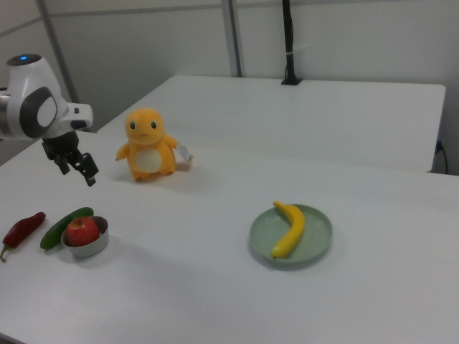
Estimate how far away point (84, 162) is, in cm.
102.6
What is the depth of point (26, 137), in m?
0.86
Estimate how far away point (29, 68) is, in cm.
85.9
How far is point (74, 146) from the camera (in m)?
1.03
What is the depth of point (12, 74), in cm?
85.6
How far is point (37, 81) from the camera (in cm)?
87.1
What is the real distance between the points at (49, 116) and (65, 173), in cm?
29.1
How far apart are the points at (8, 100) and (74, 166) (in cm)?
25.6
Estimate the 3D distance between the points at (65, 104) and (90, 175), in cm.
18.1
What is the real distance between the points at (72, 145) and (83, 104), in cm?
9.7
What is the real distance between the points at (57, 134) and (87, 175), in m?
0.13
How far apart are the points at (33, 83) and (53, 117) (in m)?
0.08
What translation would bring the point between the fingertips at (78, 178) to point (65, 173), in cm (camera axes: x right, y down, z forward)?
-3.9, -1.3, 1.4
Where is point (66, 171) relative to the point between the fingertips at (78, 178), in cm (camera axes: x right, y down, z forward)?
-3.7, -1.7, 1.4
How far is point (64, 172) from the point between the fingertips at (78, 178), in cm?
4.3
